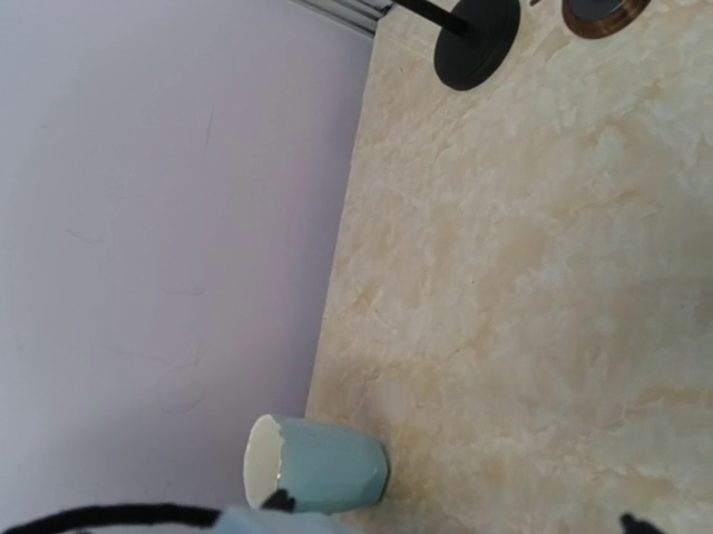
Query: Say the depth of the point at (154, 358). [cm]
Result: About 63 centimeters
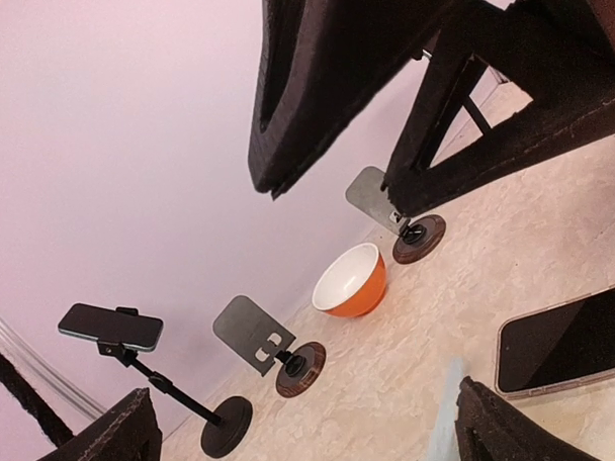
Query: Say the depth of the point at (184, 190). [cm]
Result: About 60 centimeters
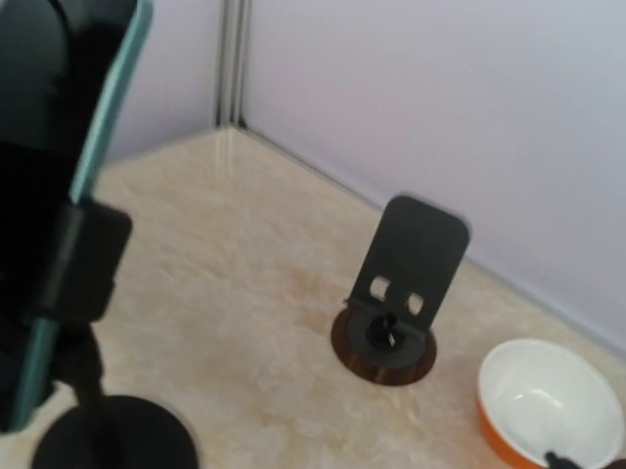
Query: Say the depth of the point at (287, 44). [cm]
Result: About 64 centimeters
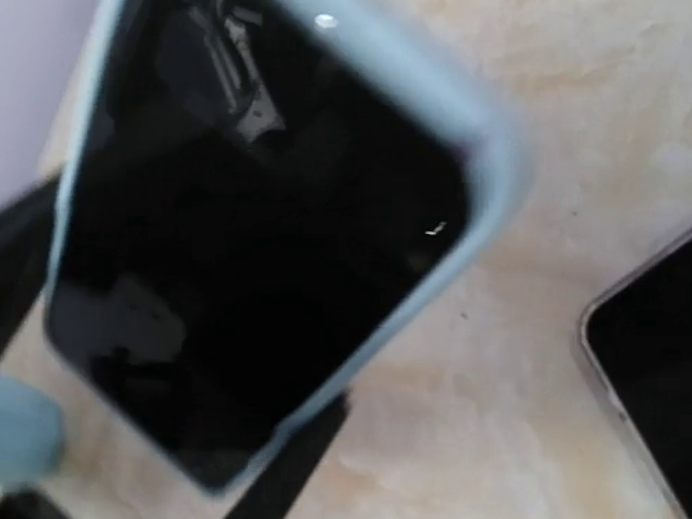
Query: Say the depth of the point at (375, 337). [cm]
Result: About 12 centimeters
